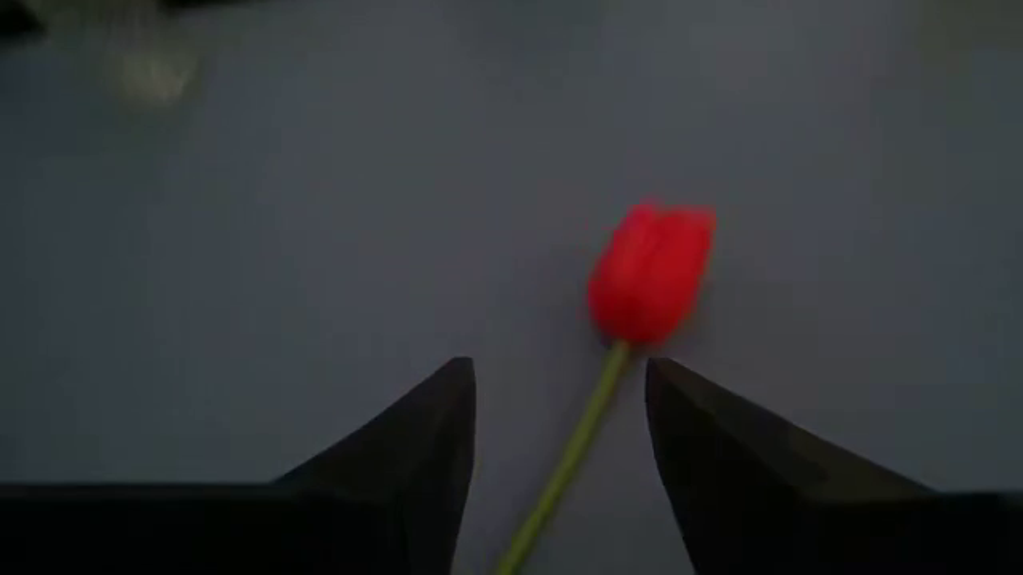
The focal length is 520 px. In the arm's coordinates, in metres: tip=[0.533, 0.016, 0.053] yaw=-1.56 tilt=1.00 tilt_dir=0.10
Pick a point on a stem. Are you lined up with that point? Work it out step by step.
Stem: pixel (581, 440)
Going straight down, the gripper lands at: (575, 455)
Error right in the image ≈ 0.002 m
Error up in the image ≈ 0.005 m
Image right, in the arm's axes = (cos(yaw), sin(yaw)) = (cos(-1.56), sin(-1.56)) = (0.011, -1.000)
Image up, in the arm's axes = (-sin(yaw), cos(yaw)) = (1.000, 0.011)
Move = error right * image right + error up * image up = 0.002 * (0.011, -1.000) + 0.005 * (1.000, 0.011) = (0.005, -0.002) m
New position = tip + move = (0.533, 0.016) + (0.005, -0.002) = (0.538, 0.014) m
Length of the move = sqrt(0.005^2 + (-0.002)^2) = 0.005 m
Lined up (within 0.02 m)? 0.005 < 0.02, so yes
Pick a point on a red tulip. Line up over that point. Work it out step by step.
Red tulip: pixel (644, 281)
Going straight down, the gripper lands at: (575, 455)
Error right in the image ≈ 0.023 m
Error up in the image ≈ 0.042 m
Image right, in the arm's axes = (cos(yaw), sin(yaw)) = (cos(-1.56), sin(-1.56)) = (0.011, -1.000)
Image up, in the arm's axes = (-sin(yaw), cos(yaw)) = (1.000, 0.011)
Move = error right * image right + error up * image up = 0.023 * (0.011, -1.000) + 0.042 * (1.000, 0.011) = (0.042, -0.023) m
New position = tip + move = (0.533, 0.016) + (0.042, -0.023) = (0.575, -0.007) m
Length of the move = sqrt(0.042^2 + (-0.023)^2) = 0.048 m
Lined up to begin with (within 0.02 m)? 0.048 >= 0.02, so no
